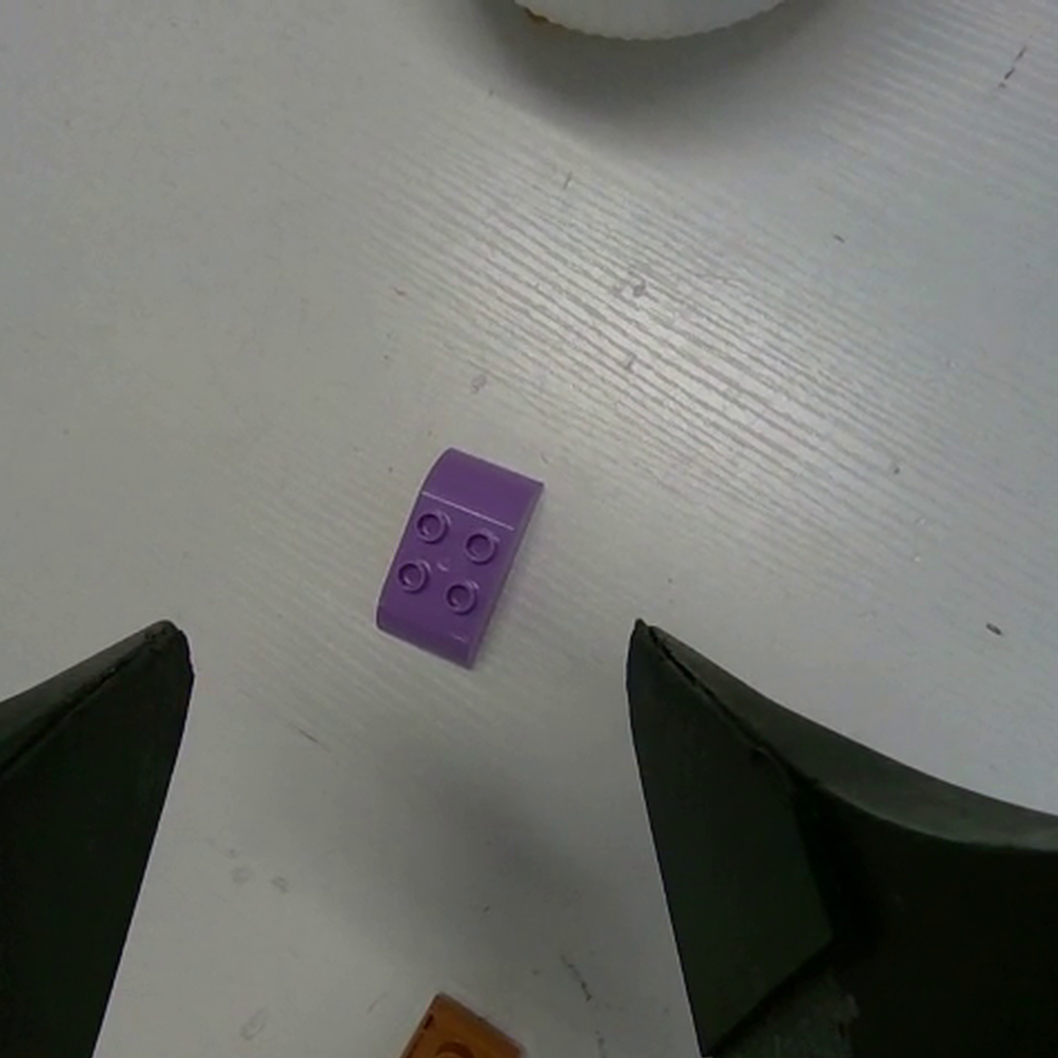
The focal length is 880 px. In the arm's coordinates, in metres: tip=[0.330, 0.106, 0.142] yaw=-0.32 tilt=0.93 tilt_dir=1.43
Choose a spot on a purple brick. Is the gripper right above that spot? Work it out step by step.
Purple brick: pixel (475, 506)
Spot straight below the gripper: (522, 609)
Gap right in the image ≈ -0.011 m
Gap up in the image ≈ 0.031 m
Image right, in the arm's axes = (cos(yaw), sin(yaw)) = (cos(-0.32), sin(-0.32)) = (0.949, -0.315)
Image up, in the arm's axes = (-sin(yaw), cos(yaw)) = (0.315, 0.949)
Move = gap right × image right + gap up × image up = -0.011 × (0.949, -0.315) + 0.031 × (0.315, 0.949) = (-0.001, 0.033) m
Target = tip + move = (0.330, 0.106) + (-0.001, 0.033) = (0.329, 0.139) m
Distance to move = √((-0.001)² + 0.033²) = 0.033 m
Lined up (within 0.02 m)? 0.033 ≥ 0.02, so no
